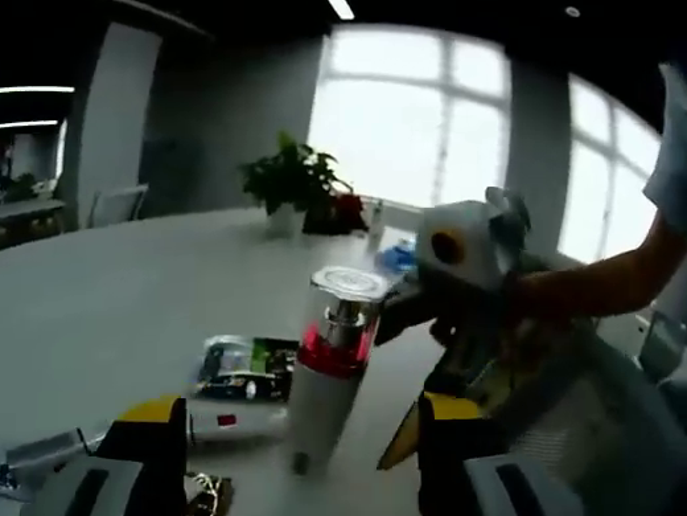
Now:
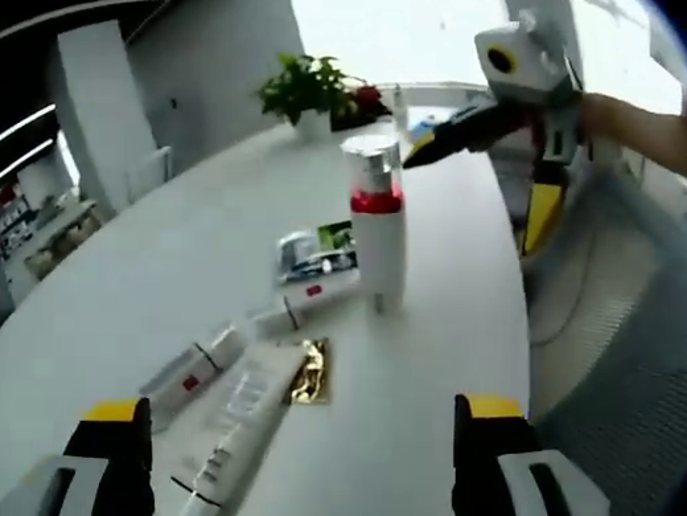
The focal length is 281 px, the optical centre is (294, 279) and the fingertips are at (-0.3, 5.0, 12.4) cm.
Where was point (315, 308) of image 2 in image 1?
[222, 440]
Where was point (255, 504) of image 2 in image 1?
out of view
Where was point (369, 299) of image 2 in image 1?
[288, 452]
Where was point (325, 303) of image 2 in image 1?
[235, 438]
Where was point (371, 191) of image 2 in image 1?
[332, 343]
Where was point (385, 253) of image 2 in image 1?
[323, 419]
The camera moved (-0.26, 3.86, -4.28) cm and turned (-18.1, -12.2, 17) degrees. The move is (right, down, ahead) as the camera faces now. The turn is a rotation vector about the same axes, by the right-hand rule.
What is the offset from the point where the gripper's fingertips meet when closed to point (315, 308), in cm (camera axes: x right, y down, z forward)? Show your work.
In image 1: (222, 440)
Lens distortion: too large to triangulate
Depth ≈ 26.6 cm
Right of the camera = (x − centre x) × depth ÷ focal length = (315 − 294) × 26.6 ÷ 281 = 2.0 cm
Down from the camera = (y − centre y) × depth ÷ focal length = (308 − 279) × 26.6 ÷ 281 = 2.7 cm
Offset = (right, down, depth) − fingertips = (2.0, 2.7, 26.6) − (-0.3, 5.0, 12.4) = (2.3, -2.3, 14.2) cm
Is that point where the fingertips would close? no
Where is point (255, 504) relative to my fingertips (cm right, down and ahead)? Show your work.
In image 1: out of view, so can't triangulate
Depth ≈ 15.0 cm
Right of the camera ≈ -2.7 cm
Down from the camera ≈ 15.9 cm
Offset = (right, down, depth) − fingertips = (-2.7, 15.9, 15.0) − (-0.3, 5.0, 12.4) = (-2.4, 10.9, 2.6) cm
Is that point where the fingertips would close? no
